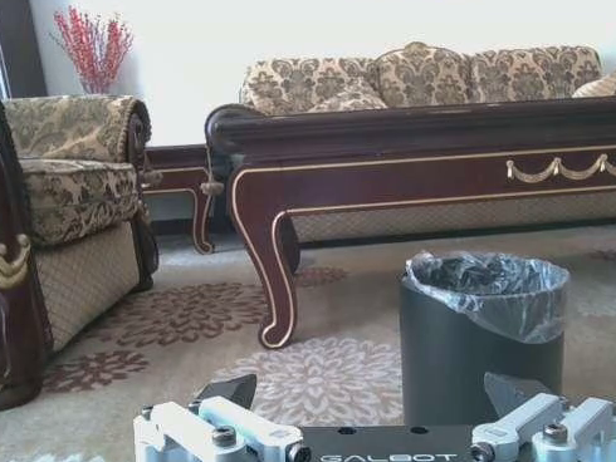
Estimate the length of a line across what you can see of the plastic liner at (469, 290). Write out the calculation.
Real size ≈ 19.6 cm
Edges: (402, 279), (565, 306)
Size in pixels = √((565 - 402)² + (306 - 279)²) = 165 px
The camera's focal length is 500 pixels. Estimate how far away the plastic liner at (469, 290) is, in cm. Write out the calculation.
Depth = focal length · real size / size in pixels = 500 · 19.6 / 165 = 59.4 cm
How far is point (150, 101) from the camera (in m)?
2.90
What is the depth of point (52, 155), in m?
1.49
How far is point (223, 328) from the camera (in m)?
1.30
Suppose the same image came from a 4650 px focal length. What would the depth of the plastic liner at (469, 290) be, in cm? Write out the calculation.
Depth = focal length · real size / size in pixels = 4650 · 19.6 / 165 = 552.4 cm
